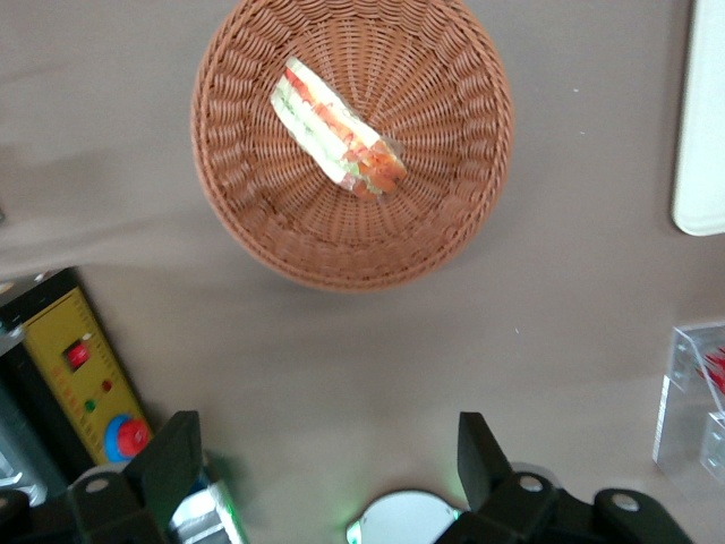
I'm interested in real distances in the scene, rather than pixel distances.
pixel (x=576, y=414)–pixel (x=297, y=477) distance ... 15.8 in
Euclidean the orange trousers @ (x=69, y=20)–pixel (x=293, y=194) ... Not in this picture
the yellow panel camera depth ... 18.5 in
